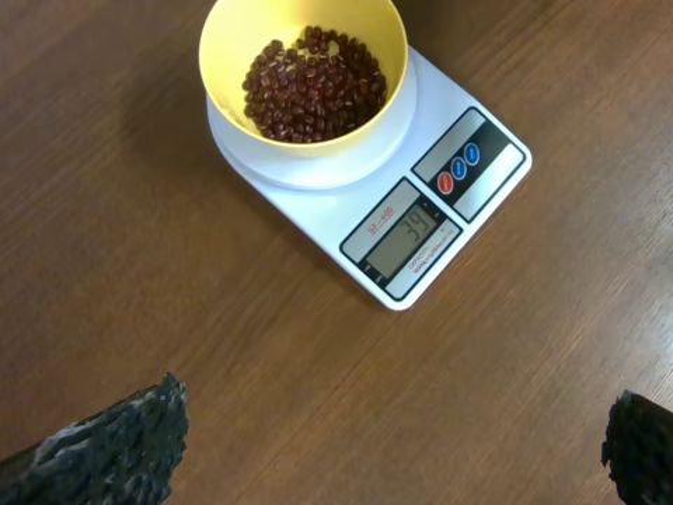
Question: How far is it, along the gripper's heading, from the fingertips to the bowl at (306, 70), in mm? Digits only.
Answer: 251

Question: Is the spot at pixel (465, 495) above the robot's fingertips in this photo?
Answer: no

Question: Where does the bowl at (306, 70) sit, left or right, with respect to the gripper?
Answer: left

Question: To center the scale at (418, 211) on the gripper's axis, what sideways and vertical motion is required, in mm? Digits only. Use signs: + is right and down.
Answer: (10, 39)

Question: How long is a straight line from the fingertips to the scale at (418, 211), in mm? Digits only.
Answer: 227

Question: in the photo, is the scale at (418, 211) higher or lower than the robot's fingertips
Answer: higher

